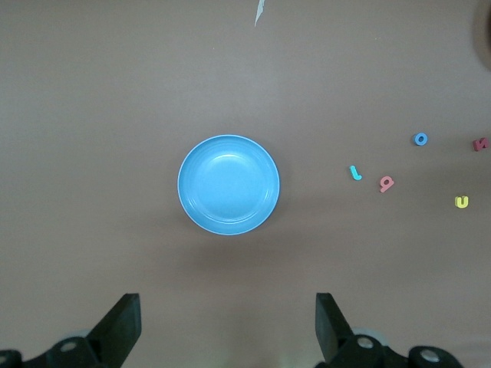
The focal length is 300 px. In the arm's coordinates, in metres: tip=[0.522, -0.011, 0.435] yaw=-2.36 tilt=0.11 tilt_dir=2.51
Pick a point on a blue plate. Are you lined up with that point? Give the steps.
Blue plate: pixel (229, 178)
Going straight down, the gripper lands at: (239, 176)
Error right in the picture ≈ -0.020 m
Error up in the picture ≈ -0.004 m
Picture right, in the arm's axes = (cos(yaw), sin(yaw)) = (cos(-2.36), sin(-2.36)) = (-0.710, -0.704)
Picture up, in the arm's axes = (-sin(yaw), cos(yaw)) = (0.704, -0.710)
Move = error right × picture right + error up × picture up = -0.020 × (-0.710, -0.704) + (-0.004) × (0.704, -0.710) = (0.011, 0.017) m
Goal = tip + move = (0.522, -0.011) + (0.011, 0.017) = (0.533, 0.006) m
Distance to move = √(0.011² + 0.017²) = 0.02025 m
Lined up (within 0.02 m)? 0.02025 ≥ 0.02, so no
